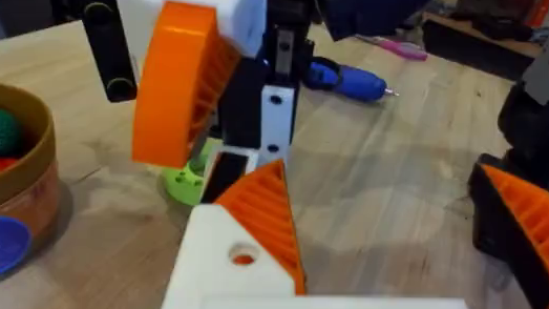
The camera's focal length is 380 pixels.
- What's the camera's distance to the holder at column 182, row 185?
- ~37.4 centimetres
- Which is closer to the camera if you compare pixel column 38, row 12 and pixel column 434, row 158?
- Pixel column 434, row 158
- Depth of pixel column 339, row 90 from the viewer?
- ~62.3 centimetres
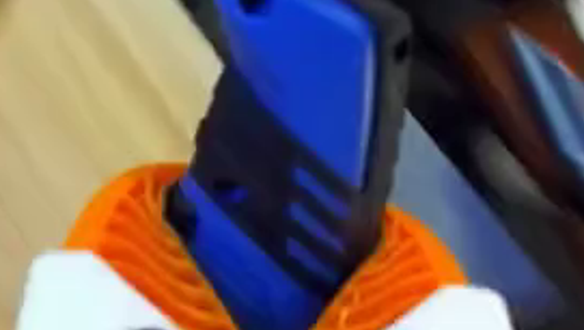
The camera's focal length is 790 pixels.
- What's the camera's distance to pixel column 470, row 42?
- ~136.8 centimetres
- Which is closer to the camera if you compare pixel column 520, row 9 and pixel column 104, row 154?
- Pixel column 104, row 154
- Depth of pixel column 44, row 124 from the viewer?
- ~45.6 centimetres
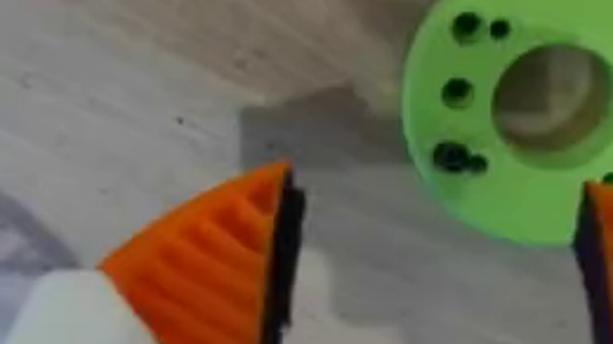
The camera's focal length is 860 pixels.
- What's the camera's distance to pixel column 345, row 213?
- ~27.7 centimetres
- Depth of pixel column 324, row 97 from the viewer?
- ~26.6 centimetres
